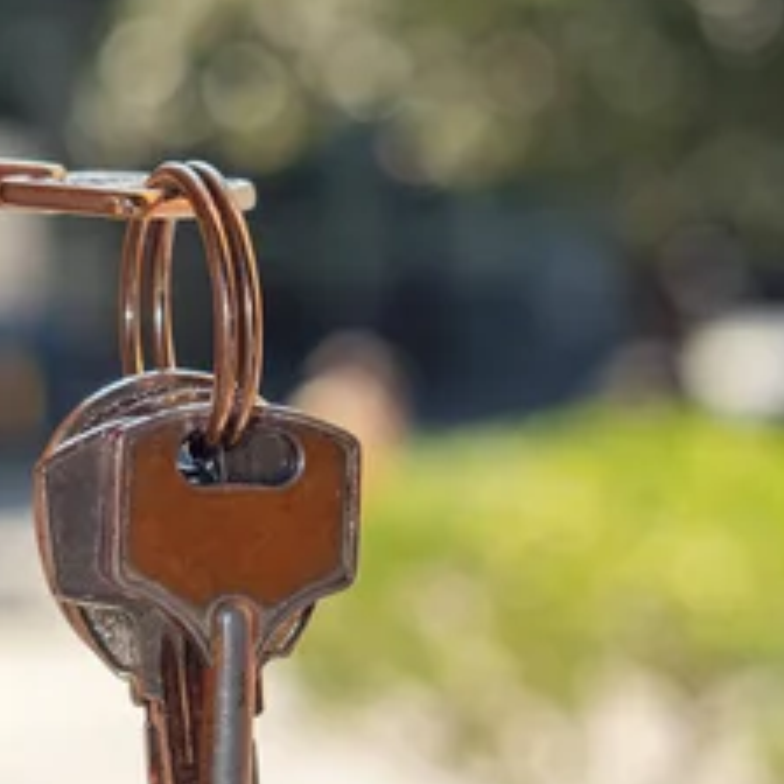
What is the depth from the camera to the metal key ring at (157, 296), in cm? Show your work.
Edges: (207, 164), (207, 447)
True size across the view ≈ 5.4 cm
Size in the image = 447 - 164 = 283 px
Focal length ≈ 3030 px
Distance = focal length * true size / size in the image = 3030 * 5.4 / 283 = 57.8 cm
